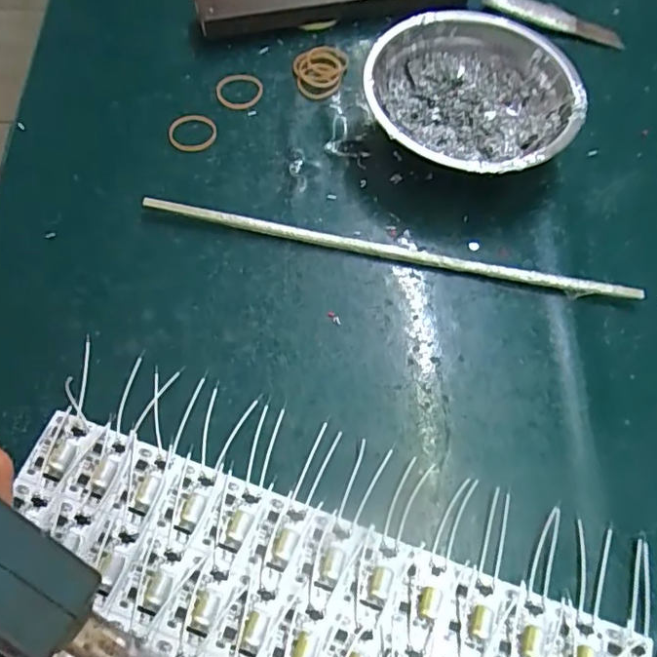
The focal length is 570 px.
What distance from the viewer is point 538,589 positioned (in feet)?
0.833

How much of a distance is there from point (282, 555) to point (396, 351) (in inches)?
4.58

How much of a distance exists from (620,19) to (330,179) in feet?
0.878

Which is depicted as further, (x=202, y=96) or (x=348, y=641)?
(x=202, y=96)

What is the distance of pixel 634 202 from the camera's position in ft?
1.151

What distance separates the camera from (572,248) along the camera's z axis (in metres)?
0.333

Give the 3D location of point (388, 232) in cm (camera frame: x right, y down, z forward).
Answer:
(3.5, -5.6, 33.2)

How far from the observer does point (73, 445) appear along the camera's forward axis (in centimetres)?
26.9

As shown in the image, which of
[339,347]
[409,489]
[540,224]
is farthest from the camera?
[540,224]

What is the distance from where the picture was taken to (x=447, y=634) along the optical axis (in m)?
0.244

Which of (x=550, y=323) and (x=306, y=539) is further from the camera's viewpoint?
(x=550, y=323)

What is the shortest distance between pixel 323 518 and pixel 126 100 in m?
0.289

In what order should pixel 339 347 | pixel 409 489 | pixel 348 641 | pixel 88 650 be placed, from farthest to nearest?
1. pixel 339 347
2. pixel 409 489
3. pixel 348 641
4. pixel 88 650

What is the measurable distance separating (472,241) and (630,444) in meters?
0.136

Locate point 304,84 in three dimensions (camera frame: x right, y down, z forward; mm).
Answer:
(-16, -165, 382)

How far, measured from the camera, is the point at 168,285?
311 millimetres

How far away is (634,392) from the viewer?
0.971ft

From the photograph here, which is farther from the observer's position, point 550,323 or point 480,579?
point 550,323

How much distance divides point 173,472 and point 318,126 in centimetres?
23.0

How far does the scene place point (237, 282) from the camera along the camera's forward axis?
316 mm

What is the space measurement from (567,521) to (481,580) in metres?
0.050

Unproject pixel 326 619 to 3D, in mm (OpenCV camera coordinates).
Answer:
(-1, 125, 243)

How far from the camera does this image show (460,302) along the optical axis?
1.031ft
